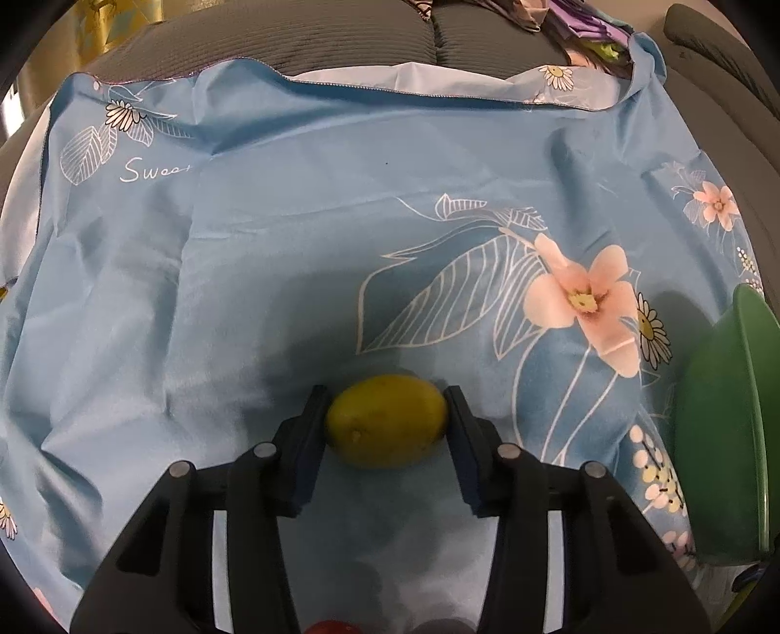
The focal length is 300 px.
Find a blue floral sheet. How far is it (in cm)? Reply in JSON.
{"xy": [247, 236], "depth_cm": 16.3}
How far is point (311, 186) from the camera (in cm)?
20.0
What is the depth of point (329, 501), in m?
0.101
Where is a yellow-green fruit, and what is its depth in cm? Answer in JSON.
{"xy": [385, 421], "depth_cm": 9.4}
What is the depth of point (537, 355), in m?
0.116
